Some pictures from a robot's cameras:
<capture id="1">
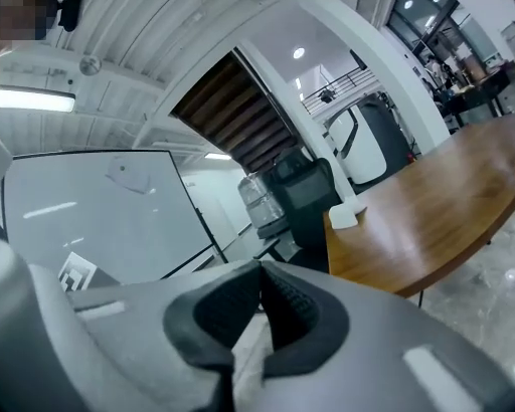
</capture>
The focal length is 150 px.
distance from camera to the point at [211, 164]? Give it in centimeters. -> Its depth is about 415.1 centimetres.
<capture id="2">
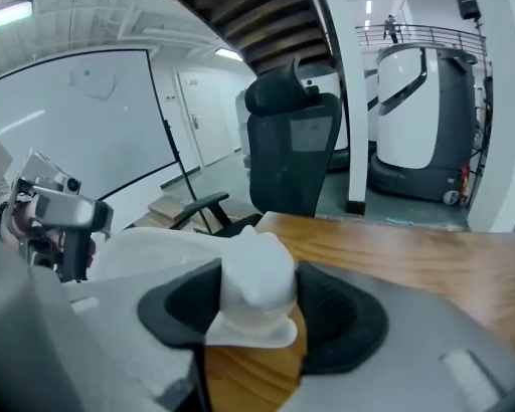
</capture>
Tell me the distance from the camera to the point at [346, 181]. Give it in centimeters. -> 121.8 centimetres, roughly.
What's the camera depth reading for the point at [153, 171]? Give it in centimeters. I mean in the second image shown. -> 82.8 centimetres from the camera.
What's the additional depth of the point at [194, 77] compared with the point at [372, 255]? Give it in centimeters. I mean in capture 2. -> 194.5 centimetres.
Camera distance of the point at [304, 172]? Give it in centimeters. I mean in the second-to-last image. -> That's 99.0 centimetres.
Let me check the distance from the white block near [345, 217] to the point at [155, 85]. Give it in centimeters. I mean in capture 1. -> I get 233.0 centimetres.
